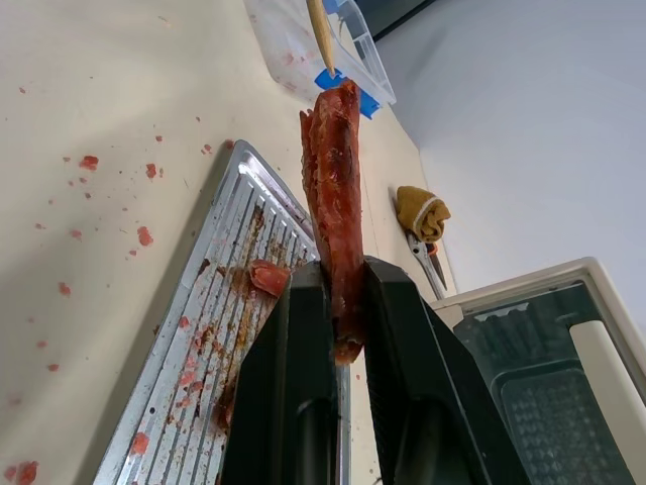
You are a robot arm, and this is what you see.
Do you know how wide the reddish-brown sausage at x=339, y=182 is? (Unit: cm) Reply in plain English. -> To fit around the reddish-brown sausage at x=339, y=182, the fingers should spread 1.1 centimeters.
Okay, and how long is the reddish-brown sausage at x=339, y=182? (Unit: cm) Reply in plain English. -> From one end to the other, the reddish-brown sausage at x=339, y=182 is roughly 7.0 centimeters.
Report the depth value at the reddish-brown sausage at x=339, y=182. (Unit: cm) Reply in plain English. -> The reddish-brown sausage at x=339, y=182 is at a depth of 9.1 centimeters.
